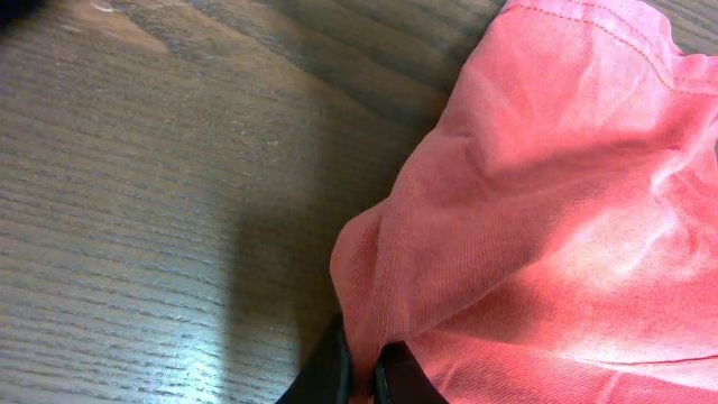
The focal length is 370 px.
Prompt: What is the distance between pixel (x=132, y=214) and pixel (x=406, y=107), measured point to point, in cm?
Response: 10.7

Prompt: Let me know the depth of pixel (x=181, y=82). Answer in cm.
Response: 13.0

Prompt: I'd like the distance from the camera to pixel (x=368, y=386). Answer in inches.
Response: 3.2

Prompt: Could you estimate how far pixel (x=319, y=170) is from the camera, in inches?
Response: 5.4

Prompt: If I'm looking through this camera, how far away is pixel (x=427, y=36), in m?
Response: 0.149

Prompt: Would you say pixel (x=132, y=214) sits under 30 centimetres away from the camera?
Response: Yes.

